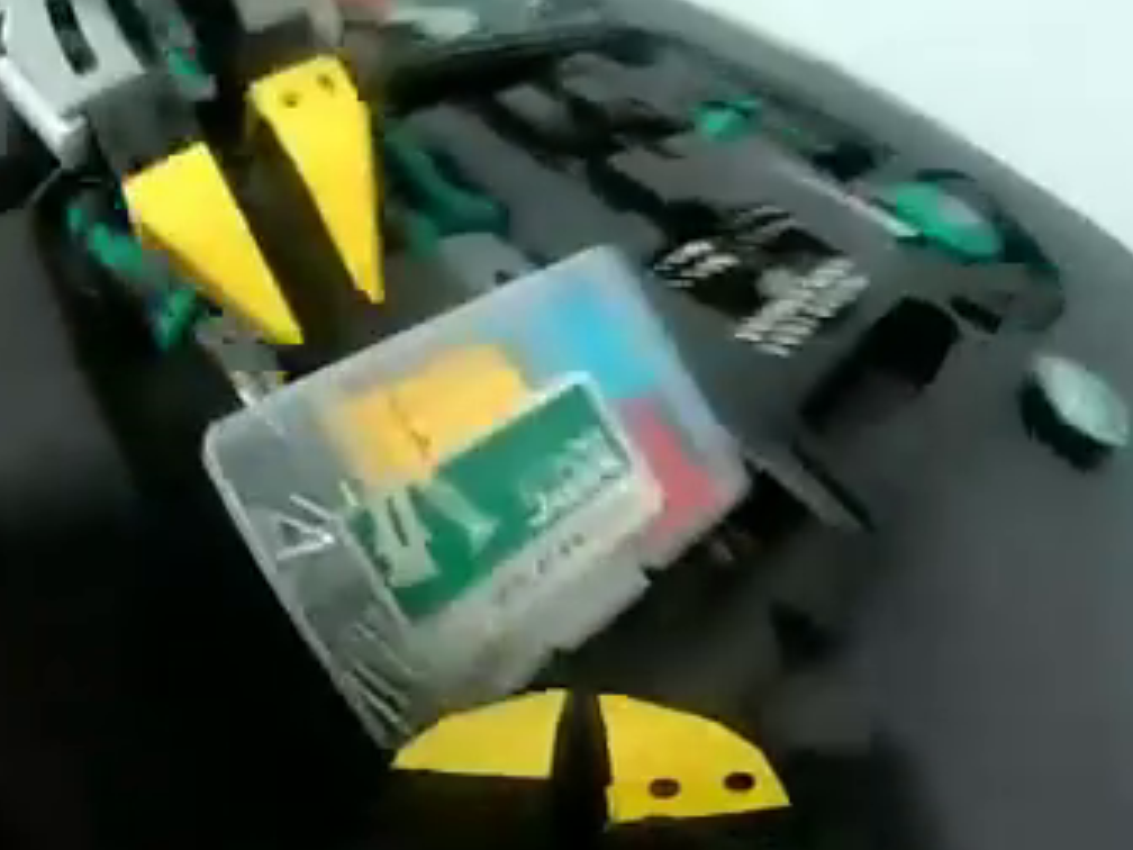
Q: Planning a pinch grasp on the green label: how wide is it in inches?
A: 1.3 in.
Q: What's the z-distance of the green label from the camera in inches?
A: 5.8 in.
